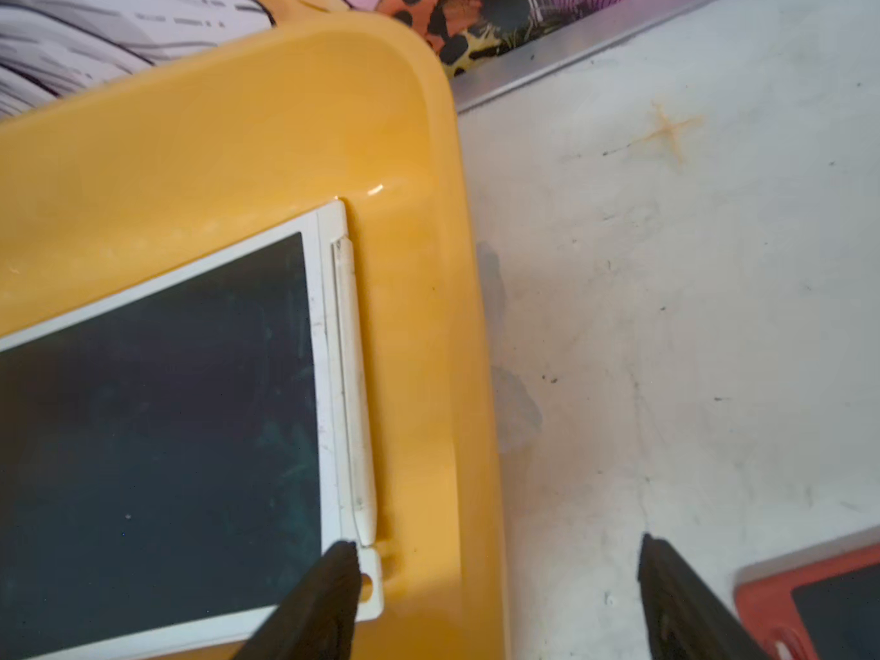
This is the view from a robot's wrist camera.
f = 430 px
Does aligning the hand with the white-framed tablet involve moving right? Answer yes or no.
Answer: no
What's the remaining forward stroke to the white-framed tablet, in inches? Just the number.
Answer: 2.9
